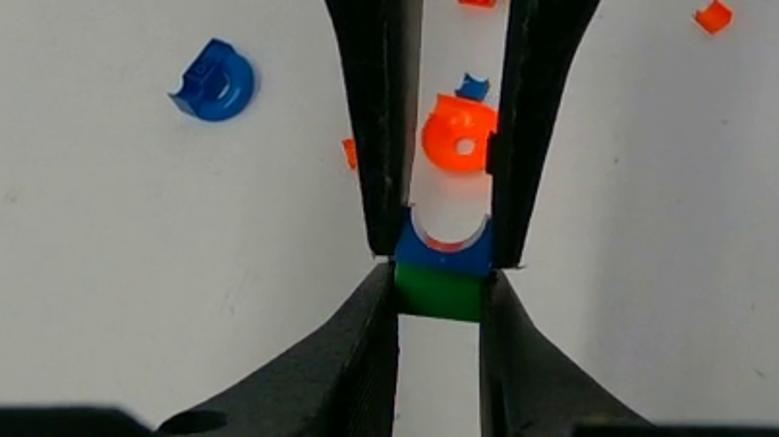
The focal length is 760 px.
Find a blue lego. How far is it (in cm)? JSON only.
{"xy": [215, 89], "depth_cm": 47.1}
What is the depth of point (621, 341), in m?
0.382
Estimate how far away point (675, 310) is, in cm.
38.7
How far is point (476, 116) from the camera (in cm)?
43.3
